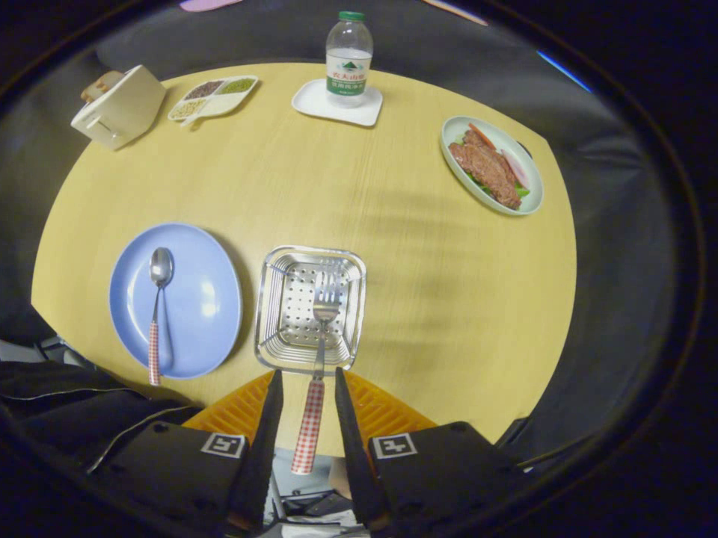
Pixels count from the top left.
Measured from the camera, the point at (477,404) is 28.8 cm away.
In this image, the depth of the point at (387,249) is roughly 29.7 cm.
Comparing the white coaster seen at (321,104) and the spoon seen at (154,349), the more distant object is the white coaster.
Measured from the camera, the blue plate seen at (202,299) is 24.9 cm away.
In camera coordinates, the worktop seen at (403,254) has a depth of 29.9 cm.
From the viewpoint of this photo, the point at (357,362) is 27.3 cm away.
